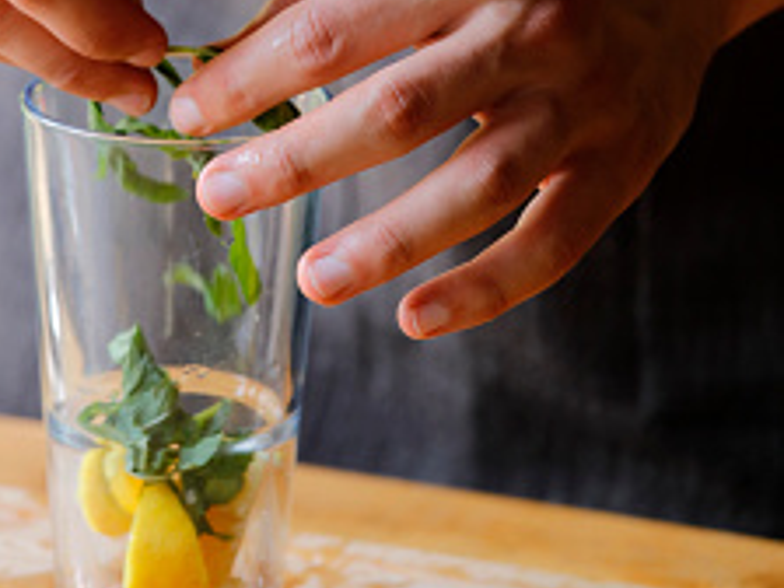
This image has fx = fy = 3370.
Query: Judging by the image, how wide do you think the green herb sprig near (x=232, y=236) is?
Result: roughly 4.3cm
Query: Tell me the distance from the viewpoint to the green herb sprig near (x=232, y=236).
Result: 84.7cm or so.
